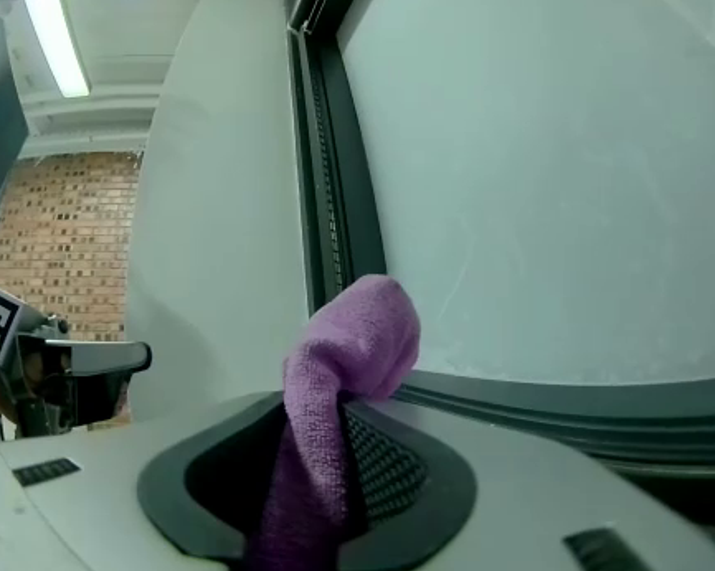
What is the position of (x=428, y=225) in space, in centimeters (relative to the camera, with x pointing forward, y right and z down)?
(28.3, 8.3, -6.9)

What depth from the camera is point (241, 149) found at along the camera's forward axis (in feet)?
1.23

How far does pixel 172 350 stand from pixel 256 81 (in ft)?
1.79

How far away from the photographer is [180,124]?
33.1 cm

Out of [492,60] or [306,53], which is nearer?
[492,60]

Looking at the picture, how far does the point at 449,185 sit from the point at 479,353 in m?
0.17

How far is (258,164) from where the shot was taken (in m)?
0.39

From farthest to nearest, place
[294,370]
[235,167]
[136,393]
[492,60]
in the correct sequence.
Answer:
1. [235,167]
2. [136,393]
3. [492,60]
4. [294,370]

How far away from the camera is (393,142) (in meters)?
0.32

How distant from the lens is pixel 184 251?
322mm

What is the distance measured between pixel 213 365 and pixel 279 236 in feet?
0.74

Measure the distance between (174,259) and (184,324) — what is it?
100 mm

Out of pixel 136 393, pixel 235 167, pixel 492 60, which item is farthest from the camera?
pixel 235 167

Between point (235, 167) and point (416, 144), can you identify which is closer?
point (416, 144)

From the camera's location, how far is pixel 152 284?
297mm

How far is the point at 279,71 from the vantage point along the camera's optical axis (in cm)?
42.5

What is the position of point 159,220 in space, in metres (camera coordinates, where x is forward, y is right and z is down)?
(0.308, -0.307, -0.100)

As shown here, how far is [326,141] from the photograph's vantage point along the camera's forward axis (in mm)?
348

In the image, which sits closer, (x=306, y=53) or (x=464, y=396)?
(x=464, y=396)

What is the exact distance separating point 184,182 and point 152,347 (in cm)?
26.9

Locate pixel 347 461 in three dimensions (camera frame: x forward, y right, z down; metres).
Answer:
(0.093, -0.002, 0.073)

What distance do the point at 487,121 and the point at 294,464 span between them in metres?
0.29

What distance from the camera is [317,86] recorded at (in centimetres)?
36.0
